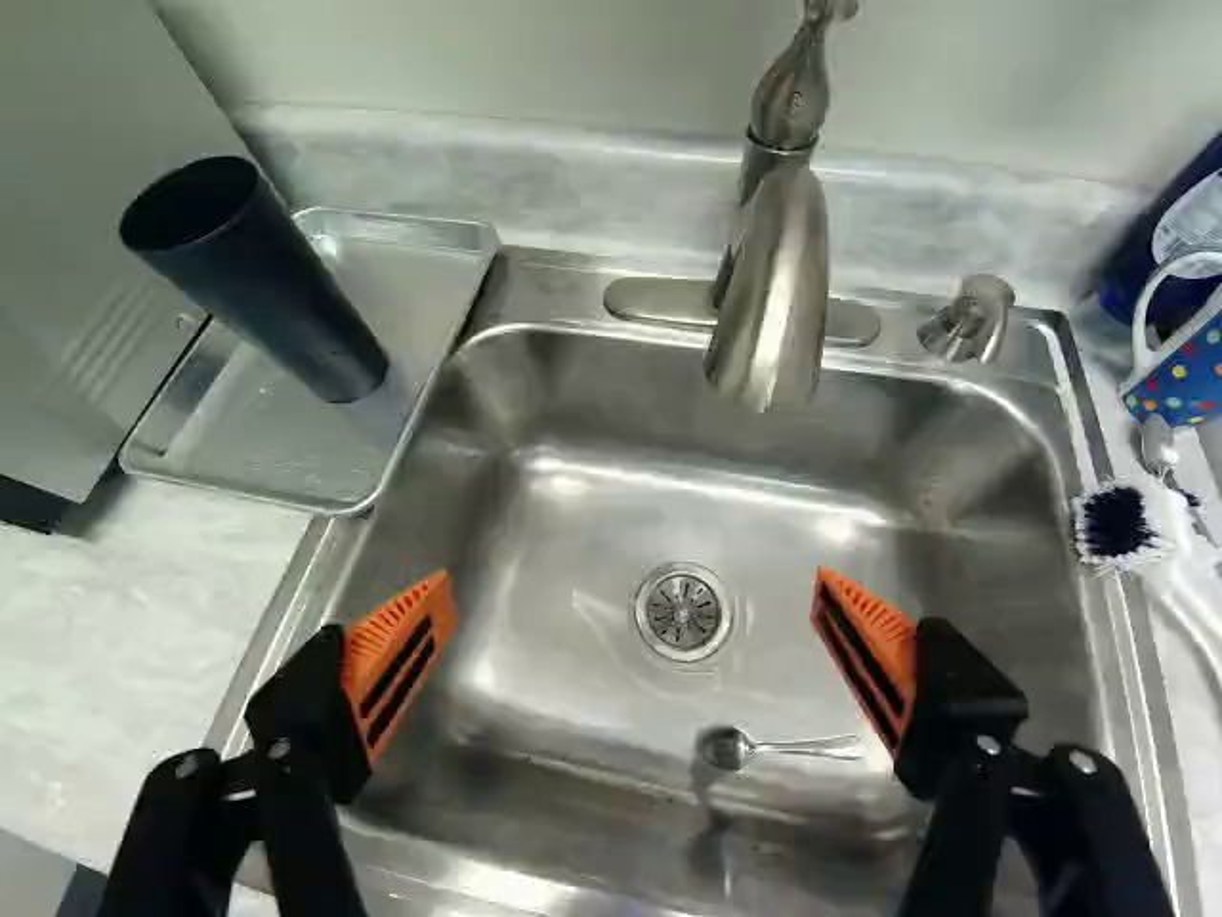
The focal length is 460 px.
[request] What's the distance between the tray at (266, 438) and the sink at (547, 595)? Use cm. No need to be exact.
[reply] 32 cm
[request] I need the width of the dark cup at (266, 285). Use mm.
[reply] 78 mm
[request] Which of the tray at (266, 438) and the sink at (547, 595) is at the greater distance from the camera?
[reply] the sink
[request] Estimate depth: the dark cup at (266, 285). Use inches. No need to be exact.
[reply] 11 in
